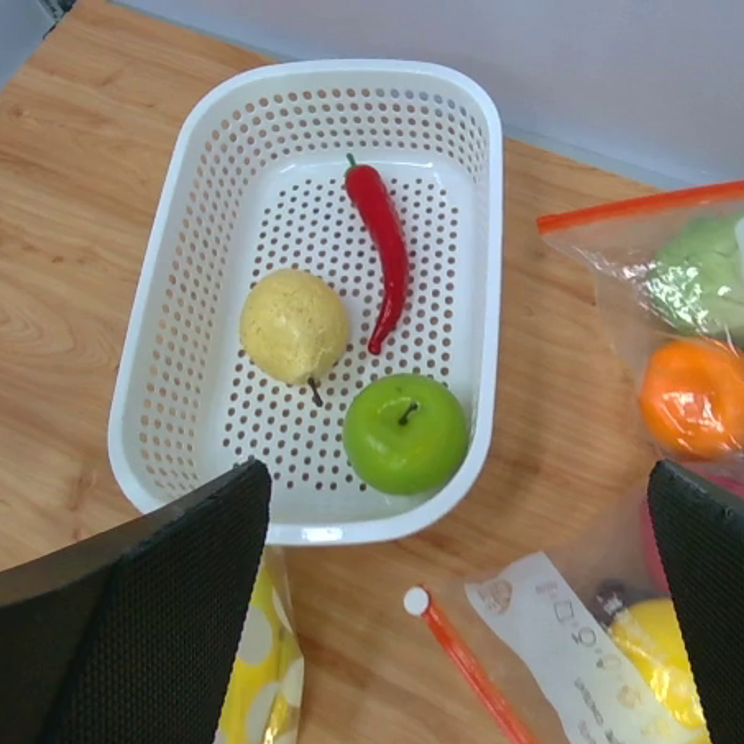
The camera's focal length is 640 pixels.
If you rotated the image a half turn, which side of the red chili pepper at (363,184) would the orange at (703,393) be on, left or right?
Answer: left
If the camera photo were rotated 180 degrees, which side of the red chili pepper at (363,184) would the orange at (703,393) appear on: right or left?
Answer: left
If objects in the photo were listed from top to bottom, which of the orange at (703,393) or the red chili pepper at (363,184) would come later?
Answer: the orange
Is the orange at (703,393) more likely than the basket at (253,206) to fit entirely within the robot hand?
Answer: yes
